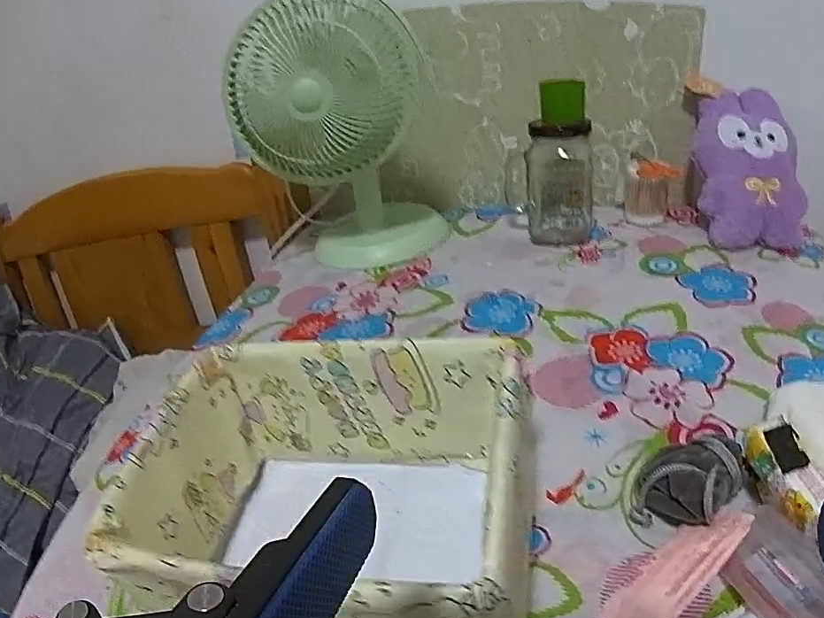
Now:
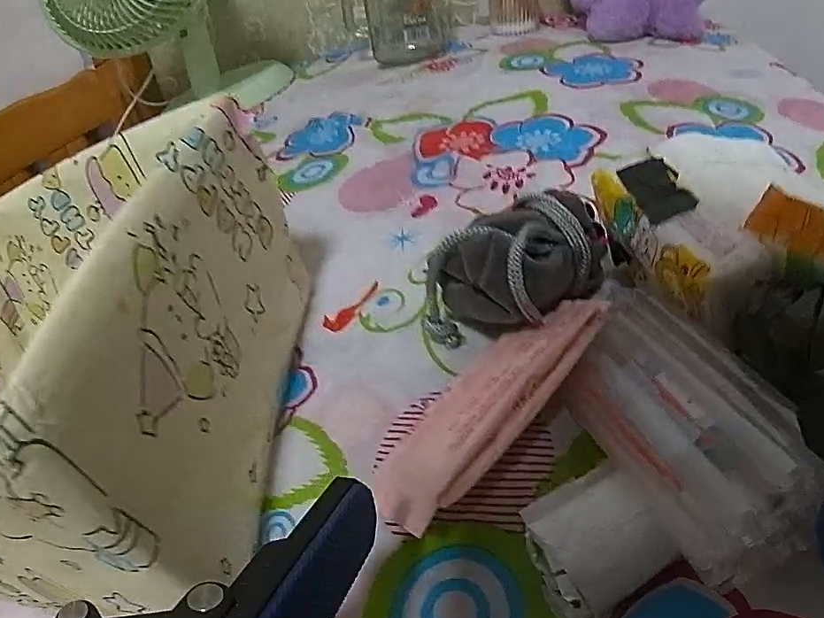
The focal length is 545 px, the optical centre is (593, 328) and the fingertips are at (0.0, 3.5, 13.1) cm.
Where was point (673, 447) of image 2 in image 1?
[784, 598]
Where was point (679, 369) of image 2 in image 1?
[789, 556]
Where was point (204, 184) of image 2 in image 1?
[523, 422]
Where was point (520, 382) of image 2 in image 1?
[707, 560]
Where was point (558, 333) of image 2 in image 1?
[724, 532]
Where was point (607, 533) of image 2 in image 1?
out of view
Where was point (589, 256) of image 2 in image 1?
[738, 480]
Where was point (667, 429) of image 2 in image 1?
[781, 589]
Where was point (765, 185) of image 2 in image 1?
out of view
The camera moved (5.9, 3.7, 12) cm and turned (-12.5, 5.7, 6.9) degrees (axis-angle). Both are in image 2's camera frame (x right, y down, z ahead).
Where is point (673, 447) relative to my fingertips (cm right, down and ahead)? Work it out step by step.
Same point in image 1: (784, 598)
Lens distortion: too large to triangulate
Depth ≈ 12.8 cm
Right of the camera = (x - centre x) * depth / focal length = (673 - 593) * 12.8 / 545 = 1.9 cm
Down from the camera = (y - centre y) * depth / focal length = (447 - 328) * 12.8 / 545 = 2.8 cm
Offset = (right, down, depth) - fingertips = (1.9, 2.8, 12.8) - (0.0, 3.5, 13.1) = (1.9, -0.7, -0.3) cm
If I closed now, would that point be between the fingertips? yes
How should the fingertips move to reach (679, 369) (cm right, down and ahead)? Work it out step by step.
Same point in image 1: (789, 556)
Lens distortion: too large to triangulate
Depth ≈ 14.2 cm
Right of the camera = (x - centre x) * depth / focal length = (679 - 593) * 14.2 / 545 = 2.2 cm
Down from the camera = (y - centre y) * depth / focal length = (369 - 328) * 14.2 / 545 = 1.1 cm
Offset = (right, down, depth) - fingertips = (2.2, 1.1, 14.2) - (0.0, 3.5, 13.1) = (2.2, -2.4, 1.1) cm
If I closed now, would that point be between the fingertips? no
